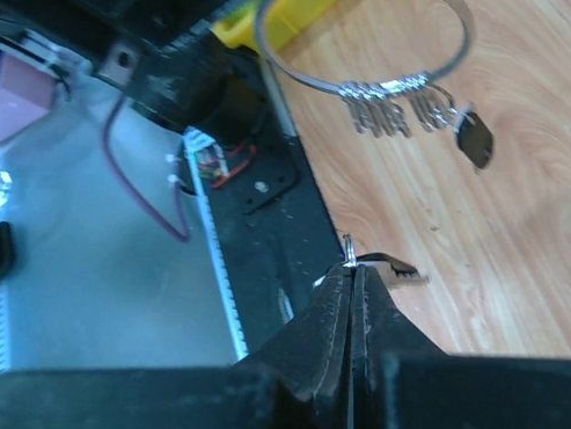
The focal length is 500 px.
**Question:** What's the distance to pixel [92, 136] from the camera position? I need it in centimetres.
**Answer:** 69.6 centimetres.

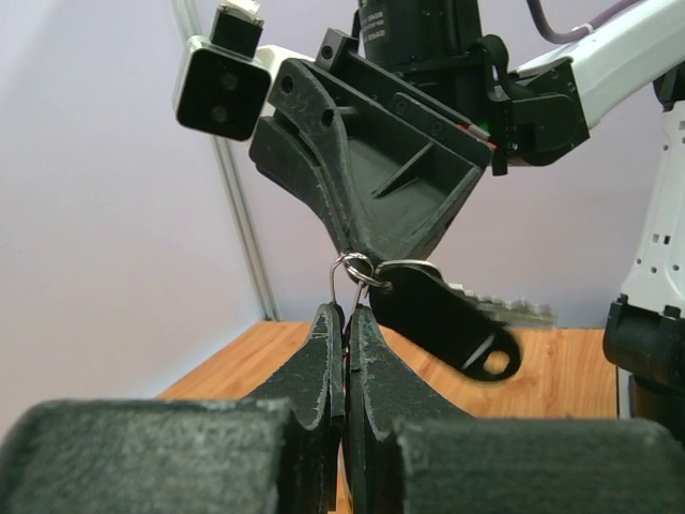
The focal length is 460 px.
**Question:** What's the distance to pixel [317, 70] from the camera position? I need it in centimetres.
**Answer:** 20.7 centimetres.

